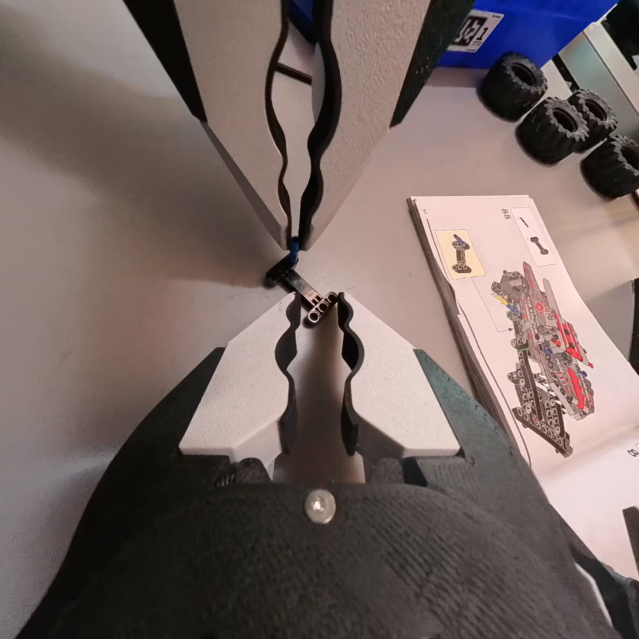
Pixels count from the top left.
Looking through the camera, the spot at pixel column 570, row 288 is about 8 in away.
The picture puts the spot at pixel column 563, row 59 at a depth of 13 in.
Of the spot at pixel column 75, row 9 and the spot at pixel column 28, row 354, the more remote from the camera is the spot at pixel column 75, row 9.
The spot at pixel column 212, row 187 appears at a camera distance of 6 in.
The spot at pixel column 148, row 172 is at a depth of 6 in.
